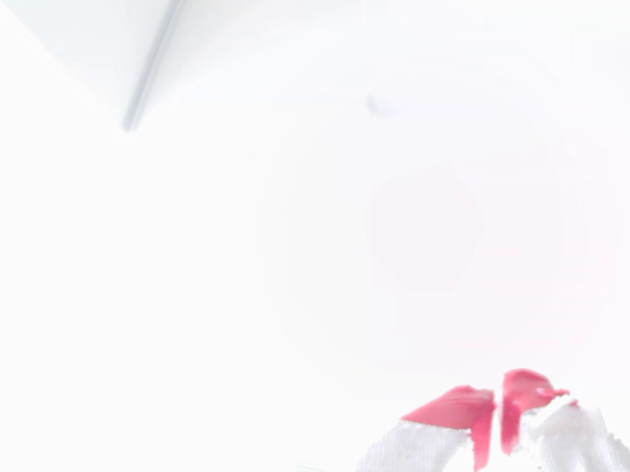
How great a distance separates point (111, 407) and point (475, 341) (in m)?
0.171

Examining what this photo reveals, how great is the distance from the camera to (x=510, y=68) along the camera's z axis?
31.6cm

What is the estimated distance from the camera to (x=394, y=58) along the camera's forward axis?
0.322 metres

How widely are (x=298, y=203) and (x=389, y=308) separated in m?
0.061

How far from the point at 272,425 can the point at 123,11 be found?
19.4 cm

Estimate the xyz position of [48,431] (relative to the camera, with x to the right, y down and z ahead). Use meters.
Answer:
(-0.135, 0.093, 0.314)

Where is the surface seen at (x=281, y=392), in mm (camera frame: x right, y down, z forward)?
(-16, 69, 313)

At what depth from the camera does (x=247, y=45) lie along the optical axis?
0.327 metres

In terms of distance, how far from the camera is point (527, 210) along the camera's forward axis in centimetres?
30.9

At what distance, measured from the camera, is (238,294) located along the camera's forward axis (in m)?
0.319

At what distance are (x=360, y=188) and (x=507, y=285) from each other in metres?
0.077

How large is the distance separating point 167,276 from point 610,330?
20.1cm

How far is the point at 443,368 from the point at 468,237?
0.191 feet

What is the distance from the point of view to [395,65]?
32.2 cm

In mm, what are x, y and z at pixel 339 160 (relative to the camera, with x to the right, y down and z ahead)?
(11, -33, 321)

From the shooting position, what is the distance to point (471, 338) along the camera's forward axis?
30.6 centimetres

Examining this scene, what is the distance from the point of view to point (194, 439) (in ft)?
1.030

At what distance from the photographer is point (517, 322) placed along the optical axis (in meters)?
0.304
